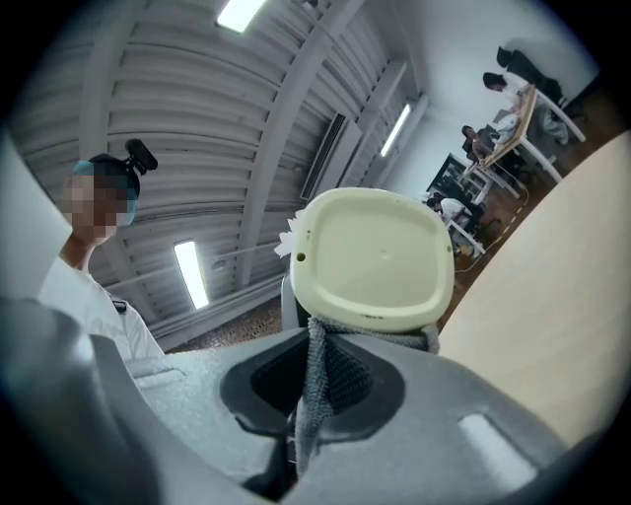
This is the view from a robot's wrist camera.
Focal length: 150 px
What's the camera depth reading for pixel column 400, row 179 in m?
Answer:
3.59 meters
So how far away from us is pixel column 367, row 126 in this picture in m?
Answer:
2.19 meters
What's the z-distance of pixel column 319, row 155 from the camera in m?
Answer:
1.99 meters
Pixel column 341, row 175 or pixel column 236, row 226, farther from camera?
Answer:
pixel column 341, row 175
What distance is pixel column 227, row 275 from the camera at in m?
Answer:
2.65 meters
